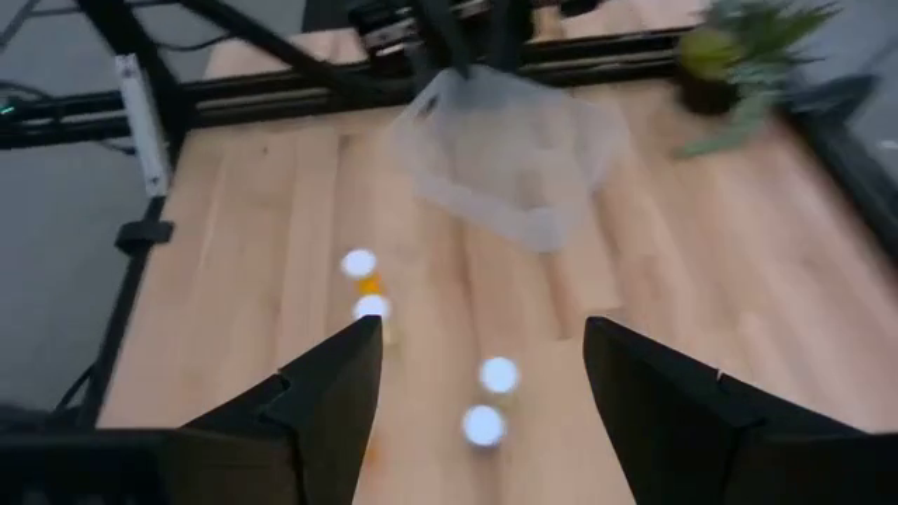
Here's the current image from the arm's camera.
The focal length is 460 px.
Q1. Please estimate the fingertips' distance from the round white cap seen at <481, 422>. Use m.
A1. My estimate: 0.227 m.

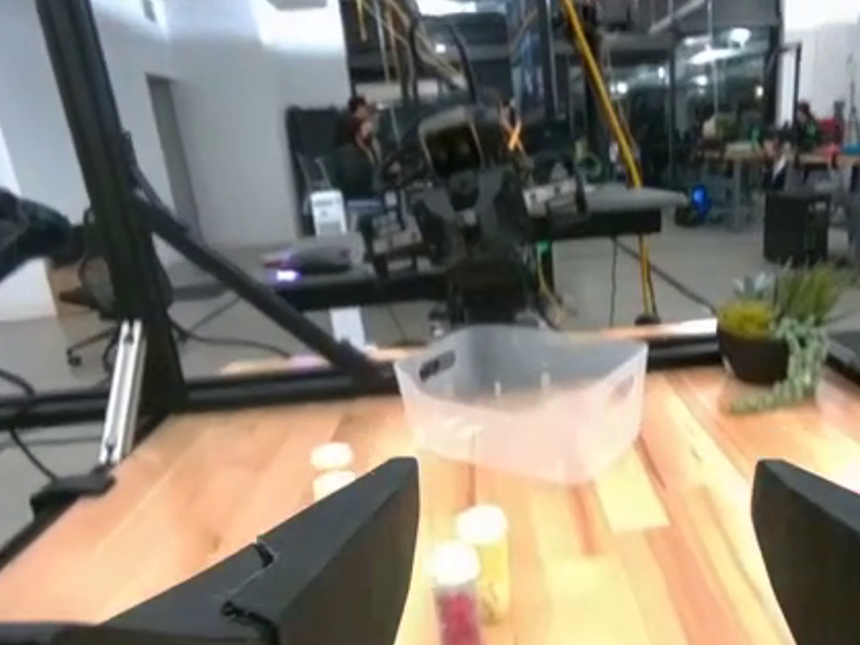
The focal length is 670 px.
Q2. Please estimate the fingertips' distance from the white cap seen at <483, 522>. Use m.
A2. My estimate: 0.277 m.

